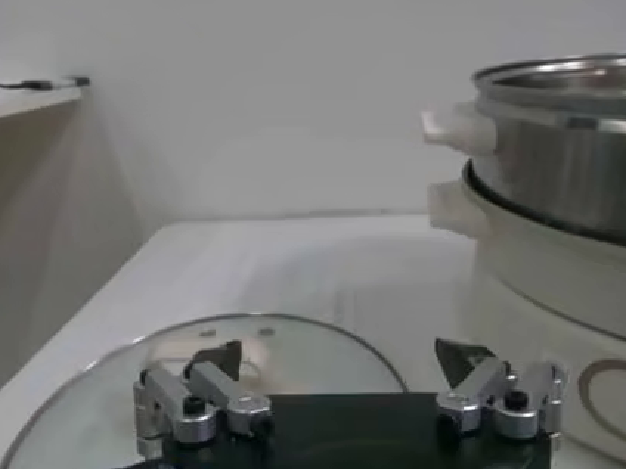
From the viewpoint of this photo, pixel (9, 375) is 88.6 cm away.
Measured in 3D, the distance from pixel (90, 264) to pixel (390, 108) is 53.0 cm.
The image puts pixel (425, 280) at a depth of 52.1 cm.
